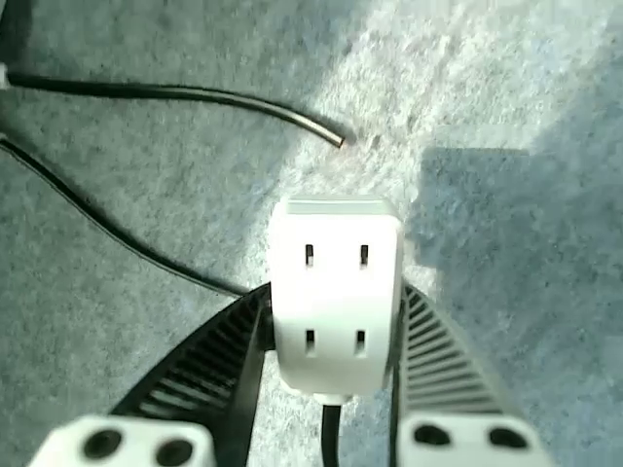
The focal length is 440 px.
**i need the depth for the white outlet block located at x=334, y=234
Tell me briefly.**
Depth: 10.6 cm.

**Pixel x=145, y=113 vs pixel x=297, y=333: is the first one nearer the camera? True or false?**
false

**Depth to pixel x=283, y=331, please. Tell me briefly.**
Looks like 11.6 cm.

**what is distance of pixel x=296, y=75 to the camera
Answer in a sentence.**
I'd say 17.1 cm.

**Give me the depth of pixel x=249, y=34. Tell me briefly.**
Roughly 17.0 cm from the viewpoint.

**So how far is the white outlet block located at x=334, y=234 from pixel x=178, y=290? Tell me briefly.**
approx 12.3 cm

**please estimate depth for pixel x=586, y=311
Tell me briefly.**
18.1 cm or so.

**Camera-to-pixel x=178, y=290 range? Tell me briefly.**
Roughly 20.5 cm from the viewpoint.

